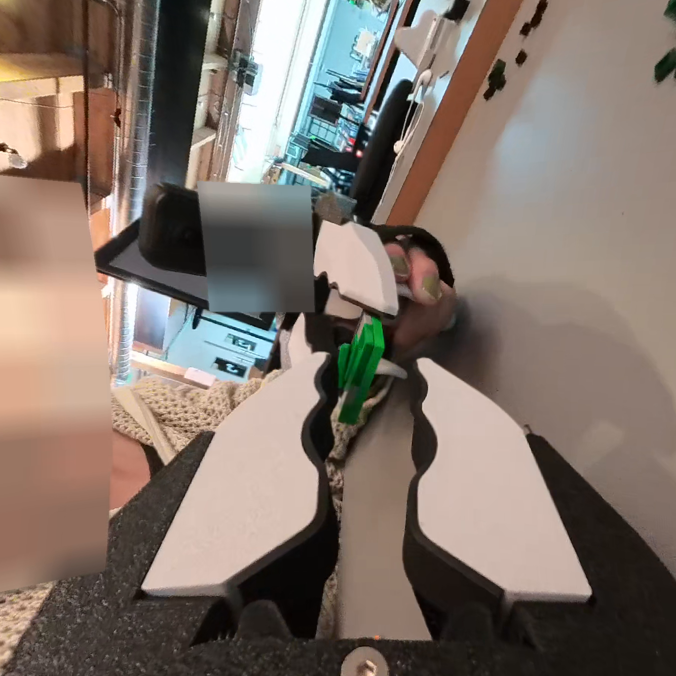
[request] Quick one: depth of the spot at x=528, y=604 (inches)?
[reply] 2.1 inches
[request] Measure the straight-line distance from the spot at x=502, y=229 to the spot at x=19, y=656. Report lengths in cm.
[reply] 27.5 centimetres
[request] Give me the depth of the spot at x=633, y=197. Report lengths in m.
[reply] 0.156 metres
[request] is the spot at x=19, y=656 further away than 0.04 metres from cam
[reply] Yes
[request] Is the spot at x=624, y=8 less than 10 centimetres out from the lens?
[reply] No
